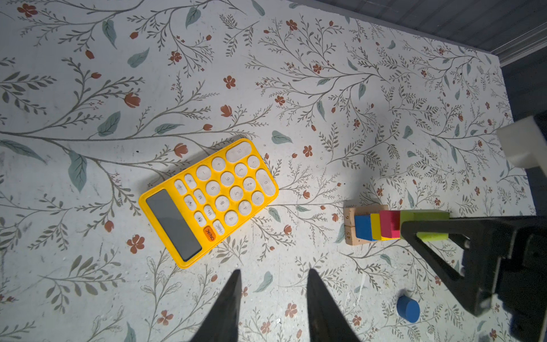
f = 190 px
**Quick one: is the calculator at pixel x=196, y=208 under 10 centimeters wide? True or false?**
true

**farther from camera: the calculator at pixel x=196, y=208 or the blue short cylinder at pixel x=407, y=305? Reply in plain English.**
The blue short cylinder is further away.

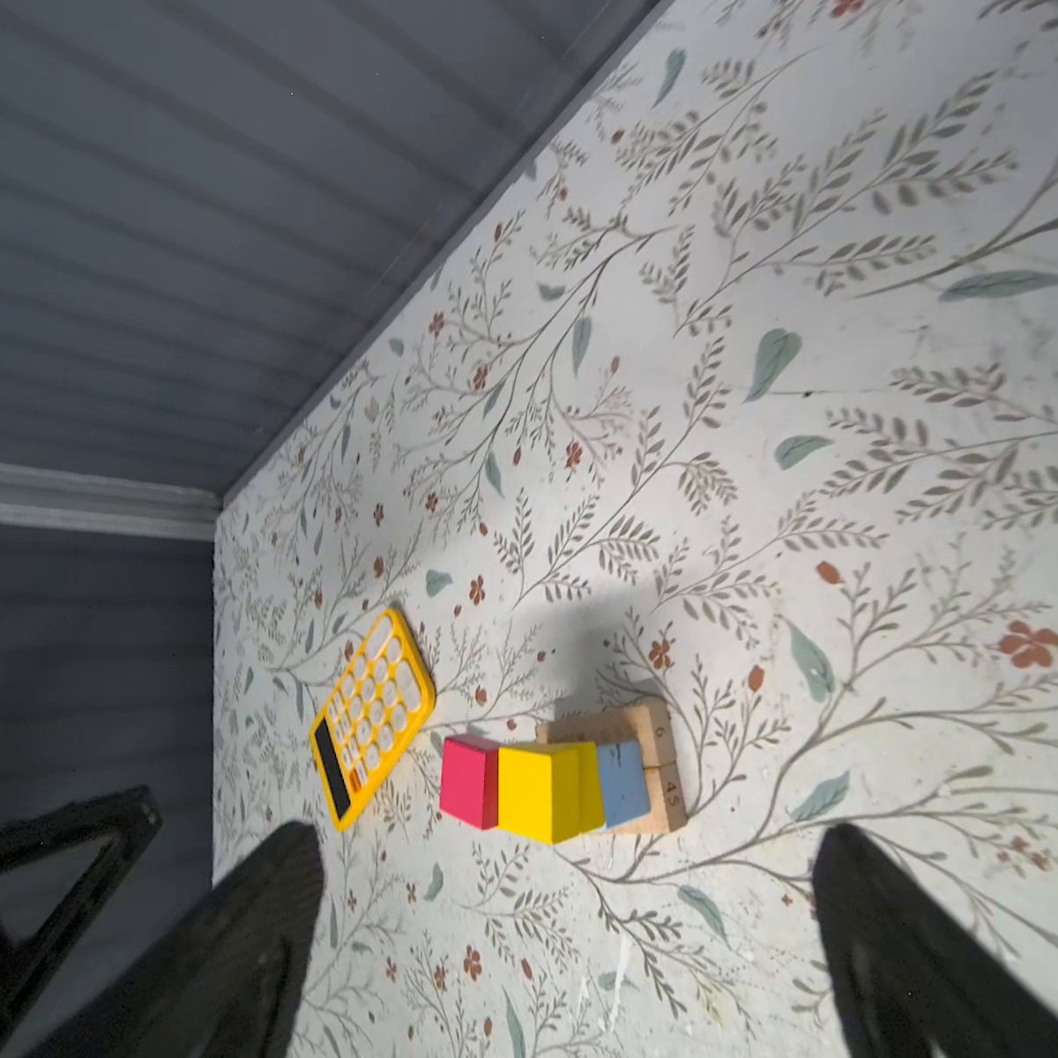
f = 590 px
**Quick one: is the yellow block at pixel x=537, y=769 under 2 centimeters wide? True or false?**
false

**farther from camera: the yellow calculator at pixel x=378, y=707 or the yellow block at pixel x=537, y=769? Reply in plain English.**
The yellow calculator is further away.

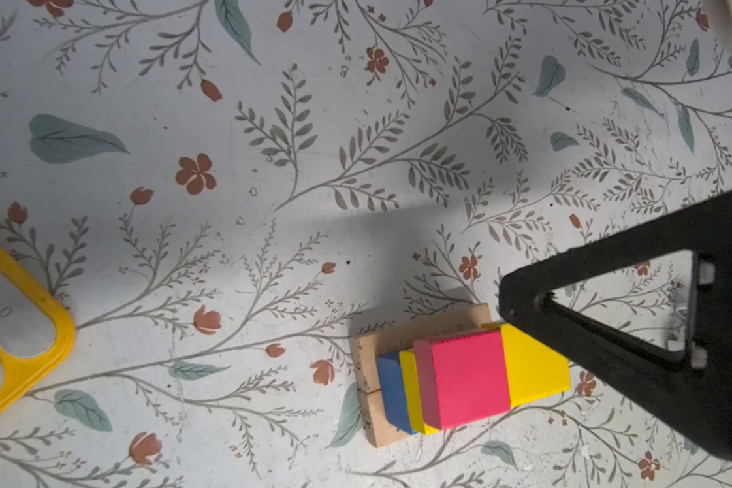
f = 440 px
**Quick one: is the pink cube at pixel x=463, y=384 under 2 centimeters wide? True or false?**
false

